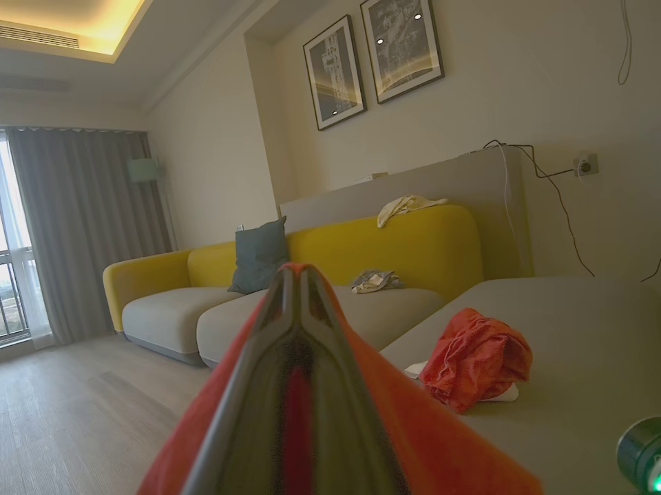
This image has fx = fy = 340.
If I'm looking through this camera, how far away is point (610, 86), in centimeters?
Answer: Roughly 140.3 centimeters from the viewpoint.
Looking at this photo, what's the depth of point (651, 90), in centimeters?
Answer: I'd say 132.7 centimeters.
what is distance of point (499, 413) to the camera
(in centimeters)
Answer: The depth is 51.2 centimeters.
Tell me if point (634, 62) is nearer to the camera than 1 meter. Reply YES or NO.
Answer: NO
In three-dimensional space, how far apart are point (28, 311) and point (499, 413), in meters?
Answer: Close to 3.590 meters.
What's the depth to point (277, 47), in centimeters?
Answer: That's 247.9 centimeters.
